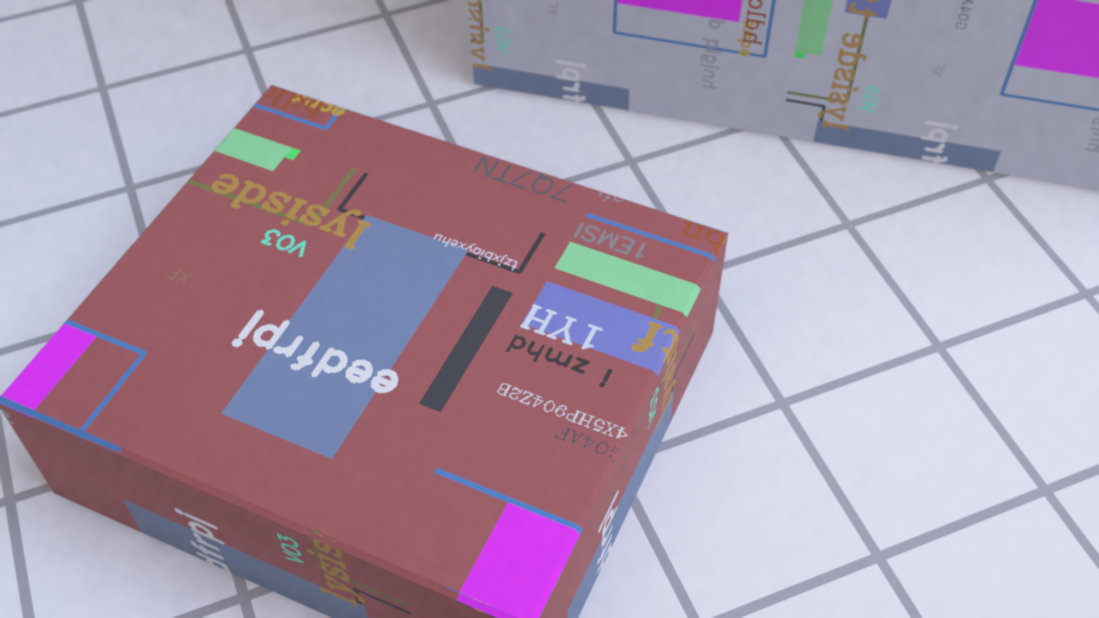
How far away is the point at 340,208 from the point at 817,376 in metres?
0.084

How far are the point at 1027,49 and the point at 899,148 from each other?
32 millimetres

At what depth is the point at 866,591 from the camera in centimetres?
18.9

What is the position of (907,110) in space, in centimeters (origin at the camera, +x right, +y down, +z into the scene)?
(6.7, -3.7, 23.5)

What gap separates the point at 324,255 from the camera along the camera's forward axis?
19.4cm

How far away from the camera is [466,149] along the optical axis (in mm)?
208

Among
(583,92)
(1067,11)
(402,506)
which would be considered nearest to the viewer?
(402,506)

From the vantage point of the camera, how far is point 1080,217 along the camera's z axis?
235mm

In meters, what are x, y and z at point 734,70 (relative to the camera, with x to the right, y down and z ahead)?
(0.035, -0.045, 0.237)

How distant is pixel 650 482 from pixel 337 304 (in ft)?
0.186

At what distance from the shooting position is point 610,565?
7.56 inches

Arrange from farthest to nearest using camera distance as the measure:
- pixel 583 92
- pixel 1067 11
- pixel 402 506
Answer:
1. pixel 583 92
2. pixel 1067 11
3. pixel 402 506

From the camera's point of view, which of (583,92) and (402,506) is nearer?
(402,506)

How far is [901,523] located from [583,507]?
58 millimetres

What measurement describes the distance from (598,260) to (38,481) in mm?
96

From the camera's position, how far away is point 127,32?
27.0 centimetres

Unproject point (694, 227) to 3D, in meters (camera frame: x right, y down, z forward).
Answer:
(0.023, -0.013, 0.197)

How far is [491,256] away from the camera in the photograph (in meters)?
0.194

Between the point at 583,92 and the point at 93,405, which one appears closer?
the point at 93,405

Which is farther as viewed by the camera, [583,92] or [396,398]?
[583,92]

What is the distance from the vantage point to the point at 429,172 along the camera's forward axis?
205 millimetres

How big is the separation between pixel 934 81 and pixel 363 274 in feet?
0.361

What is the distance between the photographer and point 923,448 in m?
0.204
